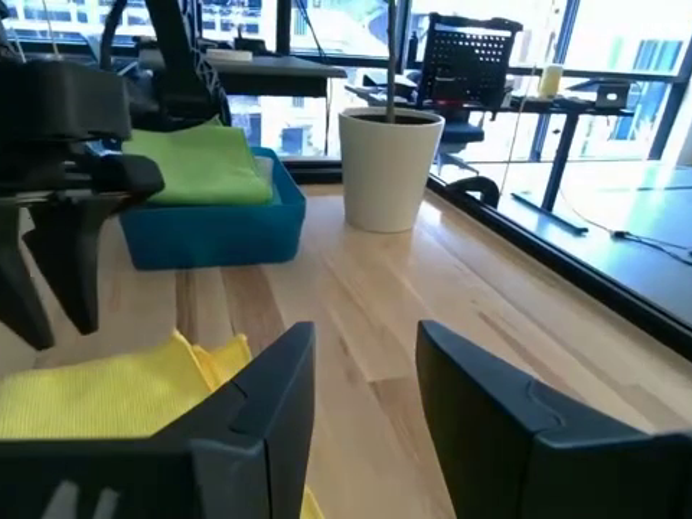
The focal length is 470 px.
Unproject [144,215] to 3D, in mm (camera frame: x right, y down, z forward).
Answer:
(-184, -40, 419)

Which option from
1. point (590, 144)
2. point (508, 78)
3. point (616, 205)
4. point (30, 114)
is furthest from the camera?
point (590, 144)

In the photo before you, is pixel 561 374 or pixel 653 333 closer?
pixel 561 374

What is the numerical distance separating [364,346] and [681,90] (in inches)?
191.76

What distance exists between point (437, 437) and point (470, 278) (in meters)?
0.422

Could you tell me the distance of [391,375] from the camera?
348 millimetres

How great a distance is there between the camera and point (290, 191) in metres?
0.530

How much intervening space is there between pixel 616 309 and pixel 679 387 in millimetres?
106

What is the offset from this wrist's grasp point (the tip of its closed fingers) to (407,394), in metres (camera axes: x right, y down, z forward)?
(0.037, 0.076, 0.221)

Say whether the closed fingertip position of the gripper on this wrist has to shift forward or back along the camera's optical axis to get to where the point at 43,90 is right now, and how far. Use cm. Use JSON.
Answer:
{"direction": "forward", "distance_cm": 6.8}

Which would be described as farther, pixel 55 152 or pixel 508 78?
pixel 508 78

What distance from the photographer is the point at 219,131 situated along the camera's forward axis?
48.9 centimetres

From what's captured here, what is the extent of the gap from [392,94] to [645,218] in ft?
11.021

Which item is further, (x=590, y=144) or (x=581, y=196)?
(x=590, y=144)

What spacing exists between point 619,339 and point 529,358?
100mm

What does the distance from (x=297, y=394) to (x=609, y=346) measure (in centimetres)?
40.7

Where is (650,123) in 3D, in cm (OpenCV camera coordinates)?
(262.8, -117.7, 413.0)

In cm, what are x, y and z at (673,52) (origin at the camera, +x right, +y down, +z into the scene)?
(269.7, -170.6, 394.7)

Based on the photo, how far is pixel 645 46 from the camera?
3.903 meters

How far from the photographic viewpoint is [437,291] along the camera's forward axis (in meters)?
0.470

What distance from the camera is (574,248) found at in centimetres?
282.4

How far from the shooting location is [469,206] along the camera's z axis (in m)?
0.685

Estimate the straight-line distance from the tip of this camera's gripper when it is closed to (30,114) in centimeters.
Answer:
16.4

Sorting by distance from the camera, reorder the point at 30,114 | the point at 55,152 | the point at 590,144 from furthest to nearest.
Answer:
the point at 590,144, the point at 55,152, the point at 30,114

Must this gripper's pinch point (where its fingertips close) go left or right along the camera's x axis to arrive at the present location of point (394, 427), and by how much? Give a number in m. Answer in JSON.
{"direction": "right", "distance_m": 0.025}

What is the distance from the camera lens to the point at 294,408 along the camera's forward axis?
0.247ft

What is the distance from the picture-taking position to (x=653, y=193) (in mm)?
3819
